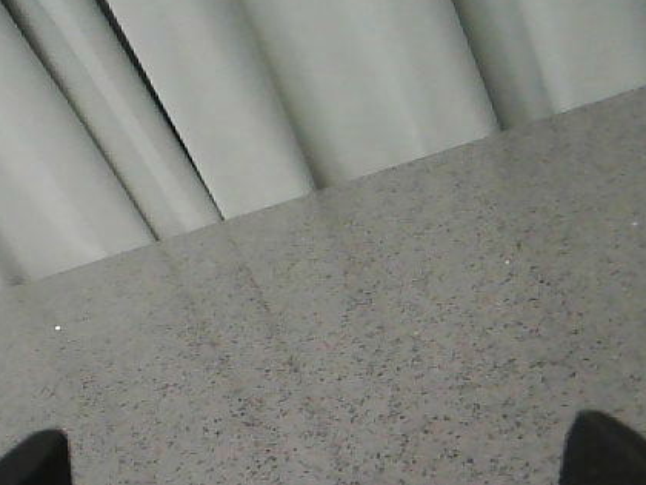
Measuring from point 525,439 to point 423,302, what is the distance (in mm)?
139

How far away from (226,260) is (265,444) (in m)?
0.254

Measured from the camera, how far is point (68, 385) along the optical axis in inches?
21.45

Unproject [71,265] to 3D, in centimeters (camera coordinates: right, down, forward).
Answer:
(-25.9, 2.4, 77.4)

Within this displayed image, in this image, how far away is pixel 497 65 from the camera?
0.625 metres

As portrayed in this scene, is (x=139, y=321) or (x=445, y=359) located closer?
(x=445, y=359)

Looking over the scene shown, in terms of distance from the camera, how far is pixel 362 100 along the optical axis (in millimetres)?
654

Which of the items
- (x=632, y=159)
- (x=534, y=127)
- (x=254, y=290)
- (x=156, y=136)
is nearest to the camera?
(x=632, y=159)

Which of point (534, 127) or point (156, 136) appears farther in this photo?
point (156, 136)

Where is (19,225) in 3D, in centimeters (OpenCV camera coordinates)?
(-31.2, -1.7, 77.6)

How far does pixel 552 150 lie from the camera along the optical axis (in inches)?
22.36

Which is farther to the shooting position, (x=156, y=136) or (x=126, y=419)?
(x=156, y=136)

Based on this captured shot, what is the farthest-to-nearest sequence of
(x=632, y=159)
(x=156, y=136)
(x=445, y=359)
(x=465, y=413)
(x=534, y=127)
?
(x=156, y=136)
(x=534, y=127)
(x=632, y=159)
(x=445, y=359)
(x=465, y=413)

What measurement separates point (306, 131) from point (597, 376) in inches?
15.66

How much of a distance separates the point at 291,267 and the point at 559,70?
0.266 m

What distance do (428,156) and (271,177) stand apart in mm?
143

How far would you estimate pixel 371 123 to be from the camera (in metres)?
0.662

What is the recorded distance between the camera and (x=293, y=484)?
0.361 meters

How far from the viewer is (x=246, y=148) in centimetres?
67.5

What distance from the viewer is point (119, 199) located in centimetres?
72.7

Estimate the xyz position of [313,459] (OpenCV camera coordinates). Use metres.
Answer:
(-0.005, 0.108, 0.371)

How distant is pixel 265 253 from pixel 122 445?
0.210m

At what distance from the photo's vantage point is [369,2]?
0.600 metres
